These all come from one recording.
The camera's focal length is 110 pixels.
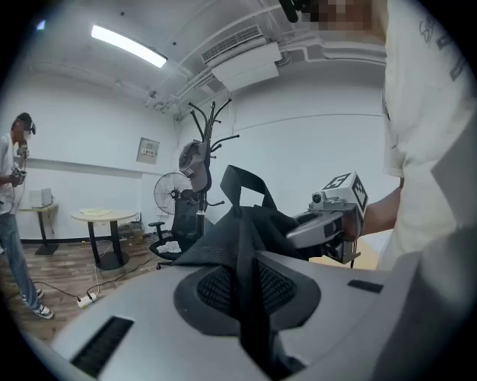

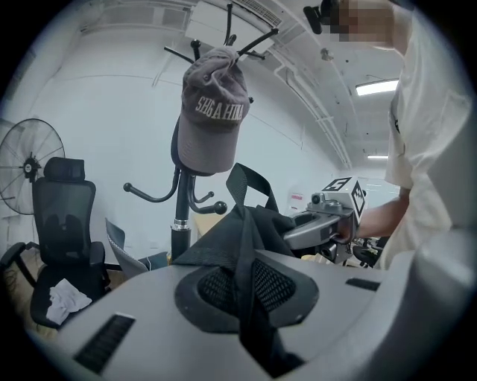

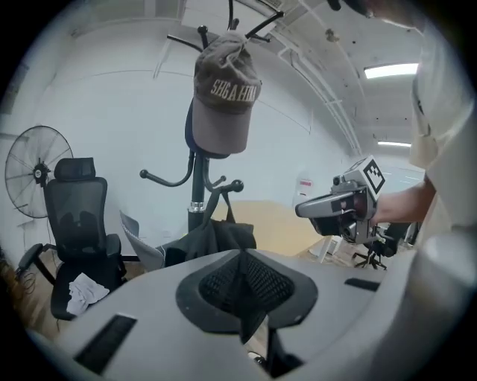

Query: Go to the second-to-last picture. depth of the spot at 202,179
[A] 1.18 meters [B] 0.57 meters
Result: A
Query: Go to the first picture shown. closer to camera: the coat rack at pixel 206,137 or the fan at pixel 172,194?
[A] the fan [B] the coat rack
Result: B
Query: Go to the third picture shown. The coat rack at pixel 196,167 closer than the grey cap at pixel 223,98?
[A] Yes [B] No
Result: B
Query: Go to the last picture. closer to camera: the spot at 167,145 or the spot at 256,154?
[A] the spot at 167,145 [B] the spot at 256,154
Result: A
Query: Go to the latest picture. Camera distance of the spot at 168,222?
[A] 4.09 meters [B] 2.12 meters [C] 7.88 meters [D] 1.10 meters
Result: D
